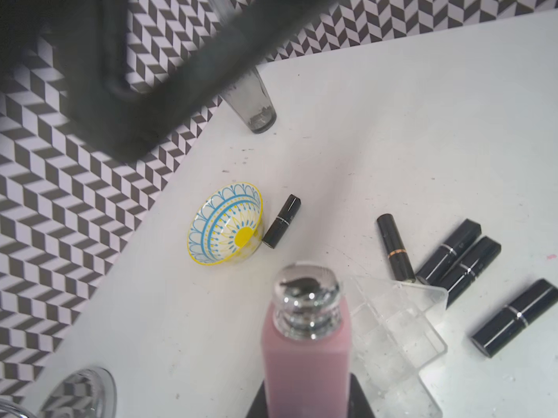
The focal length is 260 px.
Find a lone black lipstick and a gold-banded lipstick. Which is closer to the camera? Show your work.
Lone black lipstick: pixel (282, 222), depth ≈ 35.7 cm
Gold-banded lipstick: pixel (395, 245), depth ≈ 27.8 cm
Compare the depths: 27.8 < 35.7
Closer: gold-banded lipstick
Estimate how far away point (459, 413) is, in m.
0.211
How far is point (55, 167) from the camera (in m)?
0.437
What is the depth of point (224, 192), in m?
0.386
